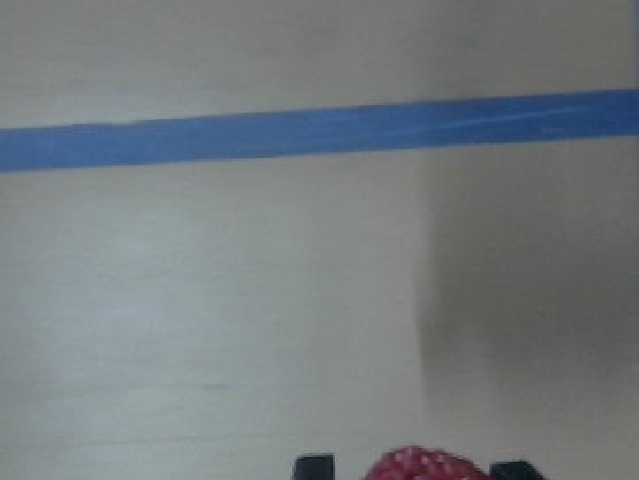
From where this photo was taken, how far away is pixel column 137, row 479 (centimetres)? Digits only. 20.6
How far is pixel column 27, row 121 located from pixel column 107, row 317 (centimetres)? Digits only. 4.9
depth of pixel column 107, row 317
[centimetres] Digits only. 19.7
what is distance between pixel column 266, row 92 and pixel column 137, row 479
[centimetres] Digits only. 10.0
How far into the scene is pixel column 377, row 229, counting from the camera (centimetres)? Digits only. 18.2
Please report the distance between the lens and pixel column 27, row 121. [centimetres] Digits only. 18.9
